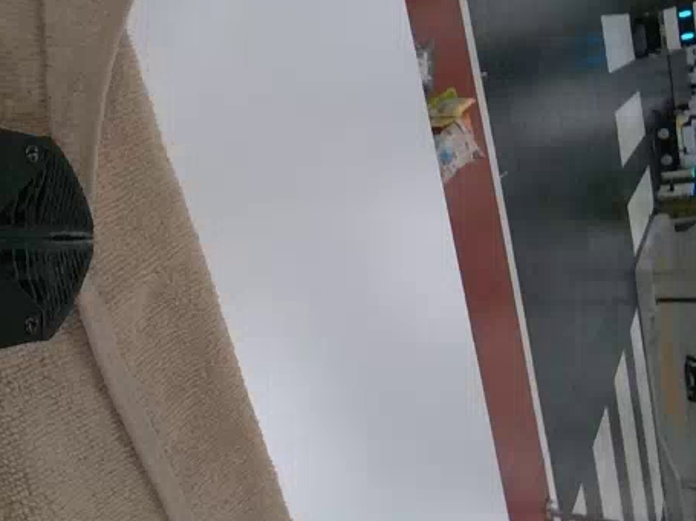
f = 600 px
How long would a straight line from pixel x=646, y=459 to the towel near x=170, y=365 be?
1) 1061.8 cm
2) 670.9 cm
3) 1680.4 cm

2

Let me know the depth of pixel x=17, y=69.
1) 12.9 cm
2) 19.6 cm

2

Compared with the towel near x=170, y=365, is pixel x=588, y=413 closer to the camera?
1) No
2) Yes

1

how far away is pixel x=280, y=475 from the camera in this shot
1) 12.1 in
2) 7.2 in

1

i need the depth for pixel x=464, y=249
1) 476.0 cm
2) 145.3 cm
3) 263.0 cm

3

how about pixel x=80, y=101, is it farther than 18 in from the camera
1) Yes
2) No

2

